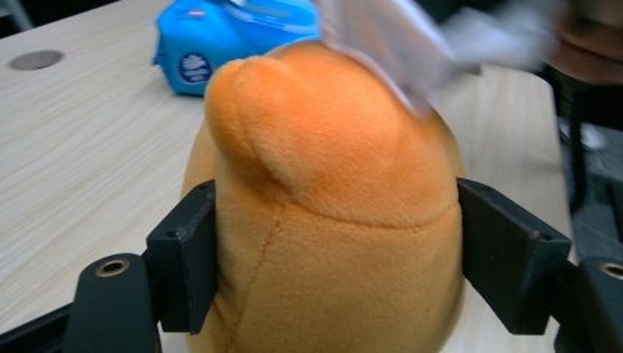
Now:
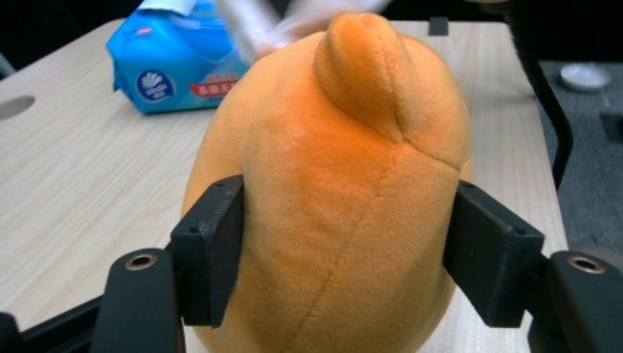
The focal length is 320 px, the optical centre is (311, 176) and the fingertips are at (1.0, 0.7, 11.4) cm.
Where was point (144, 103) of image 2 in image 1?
[180, 83]
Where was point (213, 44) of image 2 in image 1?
[262, 40]
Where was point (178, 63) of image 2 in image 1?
[224, 52]
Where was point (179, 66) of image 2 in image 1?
[225, 55]
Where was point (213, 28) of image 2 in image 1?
[265, 24]
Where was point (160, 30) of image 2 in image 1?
[213, 15]
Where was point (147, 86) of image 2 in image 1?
[188, 67]
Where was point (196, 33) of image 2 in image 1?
[247, 25]
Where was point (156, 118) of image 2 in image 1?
[189, 100]
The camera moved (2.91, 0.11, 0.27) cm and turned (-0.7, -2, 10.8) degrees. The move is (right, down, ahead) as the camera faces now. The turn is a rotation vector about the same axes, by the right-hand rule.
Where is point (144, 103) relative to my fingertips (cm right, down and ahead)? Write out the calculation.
Match in image 1: (180, 83)
Lens distortion: small
Corrected for the turn = (180, 83) rotated by (0.7, 2, -10.8) degrees = (177, 105)
Disparity in x = 177 − 144 = 33 px
Pixels from centre = 177 − 311 = -134 px
Depth = (focal length × move right − pixels from centre × move ahead) / disparity = (320 × 2.91 − (-134) × 0.27) / 33 = (931.2 − (-36.18)) / 33 = 967.38 / 33 = 29.3 cm
Right of the camera = (x − centre x) × depth / focal length = (144 − 311) × 29.3 / 320 = -15.3 cm
Down from the camera = (y − centre y) × depth / focal length = (103 − 176) × 29.3 / 320 = -6.7 cm
Offset = (right, down, depth) − fingertips = (-15.3, -6.7, 29.3) − (1.0, 0.7, 11.4) = (-16.3, -7.4, 17.9) cm
Between the fingers? no
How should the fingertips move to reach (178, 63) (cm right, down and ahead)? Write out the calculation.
Match in image 1: (224, 52)
Lens distortion: small
Corrected for the turn = (224, 52) rotated by (0.7, 2, -10.8) degrees = (214, 66)
Disparity in x = 214 − 178 = 36 px
Pixels from centre = 214 − 311 = -97 px
Depth = (focal length × move right − pixels from centre × move ahead) / disparity = (320 × 2.91 − (-97) × 0.27) / 36 = (931.2 − (-26.19)) / 36 = 957.39 / 36 = 26.6 cm
Right of the camera = (x − centre x) × depth / focal length = (178 − 311) × 26.6 / 320 = -11.1 cm
Down from the camera = (y − centre y) × depth / focal length = (63 − 176) × 26.6 / 320 = -9.4 cm
Offset = (right, down, depth) − fingertips = (-11.1, -9.4, 26.6) − (1.0, 0.7, 11.4) = (-12.1, -10.1, 15.2) cm
Between the fingers? no
